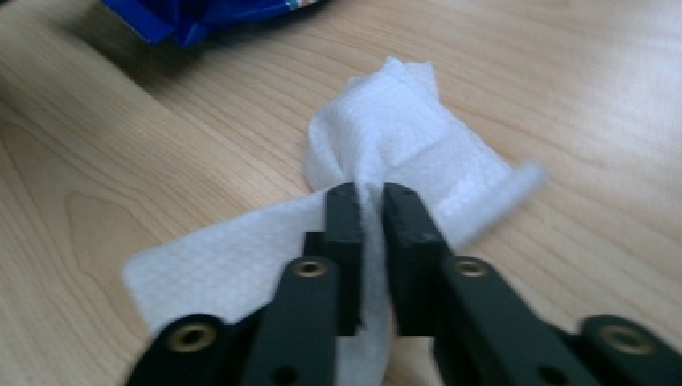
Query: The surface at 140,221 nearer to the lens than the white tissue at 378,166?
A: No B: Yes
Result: A: No
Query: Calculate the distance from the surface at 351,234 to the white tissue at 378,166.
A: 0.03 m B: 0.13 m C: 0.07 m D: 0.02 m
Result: A: 0.03 m
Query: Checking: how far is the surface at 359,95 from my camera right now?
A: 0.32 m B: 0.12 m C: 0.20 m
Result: B: 0.12 m
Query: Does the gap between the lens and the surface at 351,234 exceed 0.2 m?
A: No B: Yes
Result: A: No
